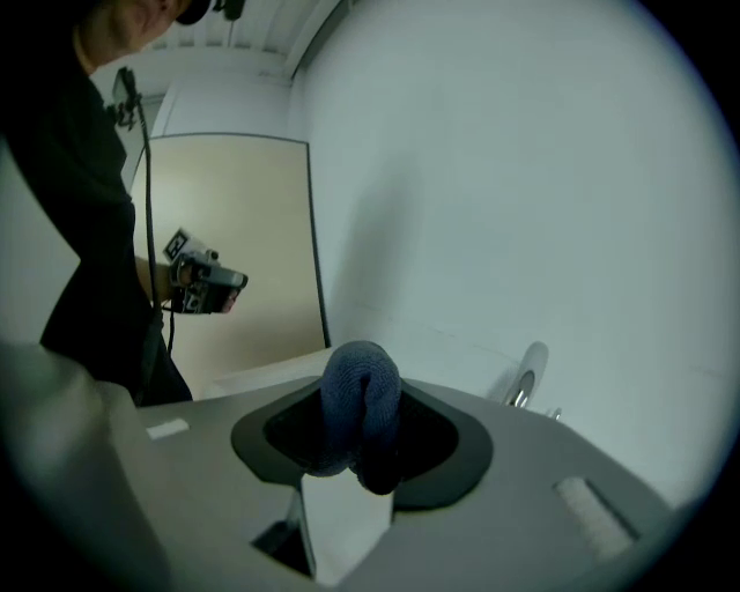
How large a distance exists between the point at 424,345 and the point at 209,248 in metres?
0.881

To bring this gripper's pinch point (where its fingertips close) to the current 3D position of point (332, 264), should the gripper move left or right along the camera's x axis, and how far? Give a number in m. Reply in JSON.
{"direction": "left", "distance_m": 0.127}

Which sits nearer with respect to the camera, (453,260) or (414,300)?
(453,260)

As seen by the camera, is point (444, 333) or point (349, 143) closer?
point (444, 333)

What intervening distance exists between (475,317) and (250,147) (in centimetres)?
117.1

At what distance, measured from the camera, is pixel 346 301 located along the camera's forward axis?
67.1 centimetres

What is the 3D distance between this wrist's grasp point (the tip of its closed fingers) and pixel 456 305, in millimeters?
289

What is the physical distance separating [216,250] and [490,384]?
999 millimetres

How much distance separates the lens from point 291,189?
0.784 metres

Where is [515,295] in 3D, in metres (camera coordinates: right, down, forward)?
(0.245, 0.006, 0.231)

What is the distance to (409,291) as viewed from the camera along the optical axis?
0.418 metres

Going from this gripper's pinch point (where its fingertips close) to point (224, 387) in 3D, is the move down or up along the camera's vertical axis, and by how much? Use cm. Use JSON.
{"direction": "down", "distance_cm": 20.6}

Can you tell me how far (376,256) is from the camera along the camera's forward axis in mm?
505

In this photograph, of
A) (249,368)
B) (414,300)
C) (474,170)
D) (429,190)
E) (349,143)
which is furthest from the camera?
(249,368)

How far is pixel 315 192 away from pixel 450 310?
0.843 m

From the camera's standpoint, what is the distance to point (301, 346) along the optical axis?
812 mm

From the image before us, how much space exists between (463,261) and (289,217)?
795 mm

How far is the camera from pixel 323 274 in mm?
823

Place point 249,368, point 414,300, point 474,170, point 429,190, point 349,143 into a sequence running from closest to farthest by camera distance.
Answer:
point 474,170, point 429,190, point 414,300, point 349,143, point 249,368

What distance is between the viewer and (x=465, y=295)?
304 mm

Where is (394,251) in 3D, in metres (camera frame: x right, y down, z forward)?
(0.081, -0.105, 0.445)

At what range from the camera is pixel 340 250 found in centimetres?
66.7

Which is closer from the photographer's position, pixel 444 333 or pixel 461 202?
pixel 461 202

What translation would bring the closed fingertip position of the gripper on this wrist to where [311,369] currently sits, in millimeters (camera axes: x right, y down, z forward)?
(-155, 189, 398)

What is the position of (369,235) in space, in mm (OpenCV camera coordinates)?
(18, -173, 520)

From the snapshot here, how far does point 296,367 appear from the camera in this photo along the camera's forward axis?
0.506m

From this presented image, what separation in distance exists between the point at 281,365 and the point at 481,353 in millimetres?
547
